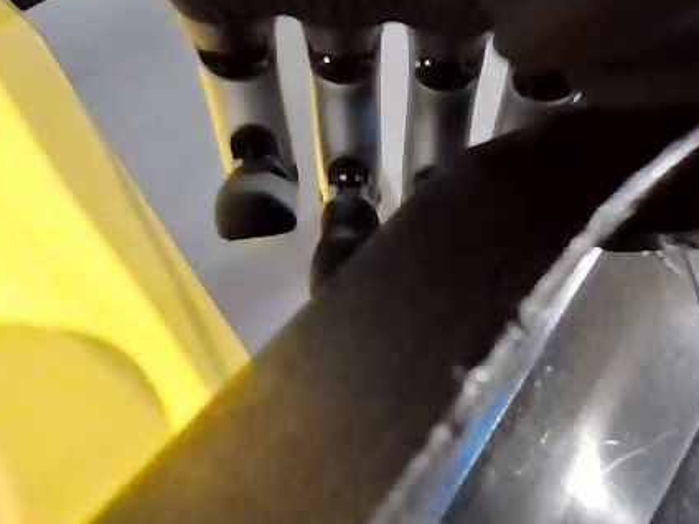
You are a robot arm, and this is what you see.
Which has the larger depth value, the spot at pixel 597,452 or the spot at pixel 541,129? spot at pixel 597,452
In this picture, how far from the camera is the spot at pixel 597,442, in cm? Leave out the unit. 8.9
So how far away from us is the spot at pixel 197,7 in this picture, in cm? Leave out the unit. 7.0
